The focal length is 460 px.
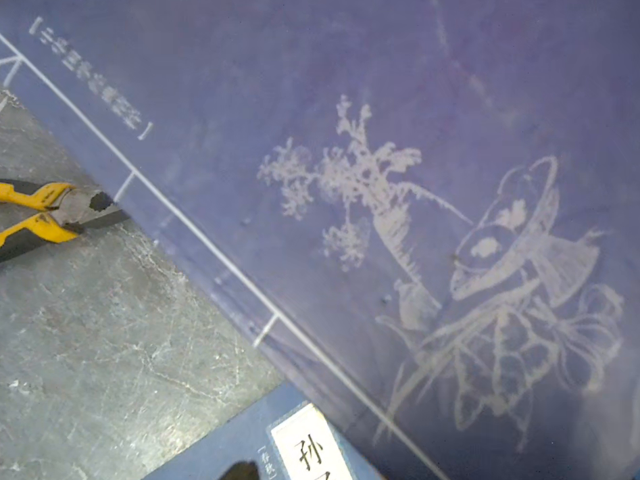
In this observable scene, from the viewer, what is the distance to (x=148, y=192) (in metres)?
0.118

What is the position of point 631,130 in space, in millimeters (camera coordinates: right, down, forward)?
(54, -18, 69)

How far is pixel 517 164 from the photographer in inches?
3.09

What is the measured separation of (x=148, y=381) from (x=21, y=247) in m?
0.116

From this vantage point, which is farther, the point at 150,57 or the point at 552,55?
the point at 150,57

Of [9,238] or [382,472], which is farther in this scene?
[9,238]

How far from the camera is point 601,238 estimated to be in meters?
0.070

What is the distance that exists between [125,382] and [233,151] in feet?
0.755

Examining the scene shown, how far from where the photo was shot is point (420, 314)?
85 mm

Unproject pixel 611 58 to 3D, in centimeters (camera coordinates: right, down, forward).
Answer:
(5.2, -3.1, 7.2)

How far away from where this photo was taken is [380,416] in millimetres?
87

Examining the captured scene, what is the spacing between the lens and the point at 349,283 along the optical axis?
0.093 m

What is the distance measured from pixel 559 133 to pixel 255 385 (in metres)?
0.228

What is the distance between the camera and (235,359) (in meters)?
0.276

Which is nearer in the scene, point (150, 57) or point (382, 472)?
point (382, 472)

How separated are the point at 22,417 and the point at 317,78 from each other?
0.303 metres

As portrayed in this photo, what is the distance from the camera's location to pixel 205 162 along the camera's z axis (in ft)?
0.366

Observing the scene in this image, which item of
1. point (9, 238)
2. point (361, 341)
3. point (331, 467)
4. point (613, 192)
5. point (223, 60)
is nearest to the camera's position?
point (613, 192)

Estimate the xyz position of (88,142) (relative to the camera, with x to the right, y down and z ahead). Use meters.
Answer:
(-0.055, -0.023, 0.128)

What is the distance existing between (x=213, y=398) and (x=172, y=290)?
0.217 feet

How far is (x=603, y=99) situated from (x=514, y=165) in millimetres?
19

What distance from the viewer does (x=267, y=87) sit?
4.16 inches

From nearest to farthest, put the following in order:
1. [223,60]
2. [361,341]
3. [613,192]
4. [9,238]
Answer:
[613,192] → [361,341] → [223,60] → [9,238]
